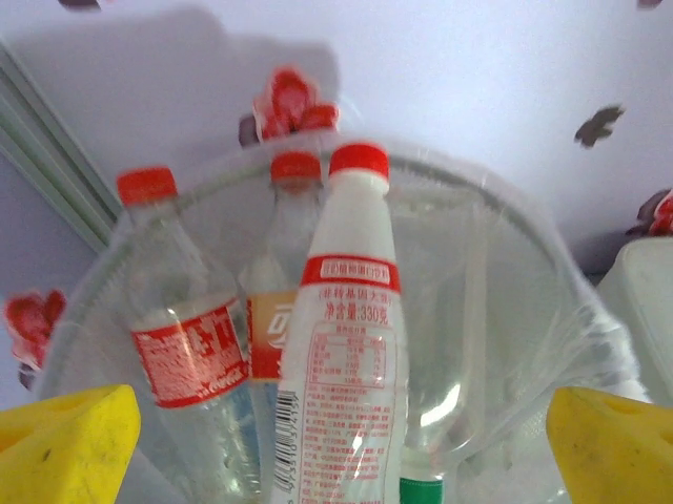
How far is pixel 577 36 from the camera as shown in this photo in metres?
0.294

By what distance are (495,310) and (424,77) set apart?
195mm

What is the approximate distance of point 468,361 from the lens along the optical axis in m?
0.208

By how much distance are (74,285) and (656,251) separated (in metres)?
0.581

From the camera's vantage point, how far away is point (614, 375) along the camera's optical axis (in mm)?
164

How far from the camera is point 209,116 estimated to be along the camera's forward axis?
13.30 inches

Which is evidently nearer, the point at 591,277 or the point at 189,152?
the point at 189,152

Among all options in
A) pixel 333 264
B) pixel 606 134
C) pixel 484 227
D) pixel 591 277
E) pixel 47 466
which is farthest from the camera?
pixel 591 277

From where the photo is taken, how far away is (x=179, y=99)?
1.065ft

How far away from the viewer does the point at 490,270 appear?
21.9cm

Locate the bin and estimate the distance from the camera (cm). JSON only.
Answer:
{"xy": [515, 221], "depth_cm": 21.7}

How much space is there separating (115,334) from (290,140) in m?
0.210

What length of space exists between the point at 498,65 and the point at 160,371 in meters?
0.310

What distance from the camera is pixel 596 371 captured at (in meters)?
0.168

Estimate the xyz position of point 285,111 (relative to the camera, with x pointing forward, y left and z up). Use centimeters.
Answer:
(33.8, 4.2, 11.5)

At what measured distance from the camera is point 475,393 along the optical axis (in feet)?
0.658

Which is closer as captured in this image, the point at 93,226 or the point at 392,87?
the point at 392,87

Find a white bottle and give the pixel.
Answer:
(347, 348)

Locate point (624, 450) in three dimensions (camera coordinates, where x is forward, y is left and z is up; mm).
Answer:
(67, -47, -33)
